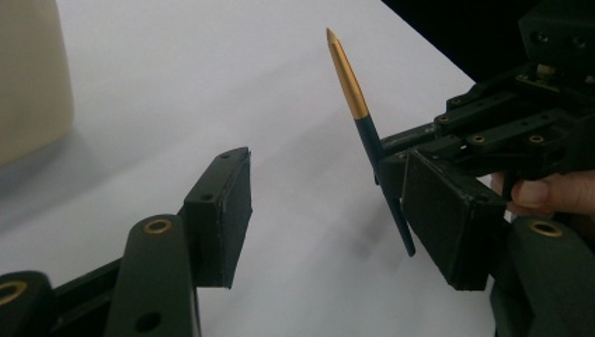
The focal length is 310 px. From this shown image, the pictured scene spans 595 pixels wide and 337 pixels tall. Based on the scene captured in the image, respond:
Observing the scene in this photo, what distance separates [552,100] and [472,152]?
5.8 centimetres

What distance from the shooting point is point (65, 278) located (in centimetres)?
13.5

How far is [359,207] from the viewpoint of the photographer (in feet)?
0.765

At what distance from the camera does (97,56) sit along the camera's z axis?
0.201 m

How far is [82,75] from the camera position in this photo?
0.190 metres

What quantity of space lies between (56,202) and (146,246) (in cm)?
12.0

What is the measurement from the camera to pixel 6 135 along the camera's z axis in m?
0.132

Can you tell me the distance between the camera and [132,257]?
0.061 m

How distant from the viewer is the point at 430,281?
8.85 inches

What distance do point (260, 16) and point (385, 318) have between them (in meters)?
0.293

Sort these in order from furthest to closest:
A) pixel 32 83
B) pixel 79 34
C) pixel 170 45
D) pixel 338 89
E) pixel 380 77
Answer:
pixel 380 77 → pixel 338 89 → pixel 170 45 → pixel 79 34 → pixel 32 83

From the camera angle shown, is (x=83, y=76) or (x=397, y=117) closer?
(x=83, y=76)

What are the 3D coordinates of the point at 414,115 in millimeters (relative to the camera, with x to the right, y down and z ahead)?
(129, -58, 335)

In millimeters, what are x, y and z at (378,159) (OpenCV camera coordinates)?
(40, -5, 150)

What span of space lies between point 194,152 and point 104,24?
4.77 inches

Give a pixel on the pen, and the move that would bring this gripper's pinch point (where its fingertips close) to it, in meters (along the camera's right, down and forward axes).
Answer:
(351, 90), offset (0.014, -0.037, 0.026)

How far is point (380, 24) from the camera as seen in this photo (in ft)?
1.405

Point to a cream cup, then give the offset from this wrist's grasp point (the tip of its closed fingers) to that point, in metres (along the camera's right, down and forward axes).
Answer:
(27, 69), offset (-0.114, -0.040, 0.004)

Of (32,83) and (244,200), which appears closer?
(244,200)
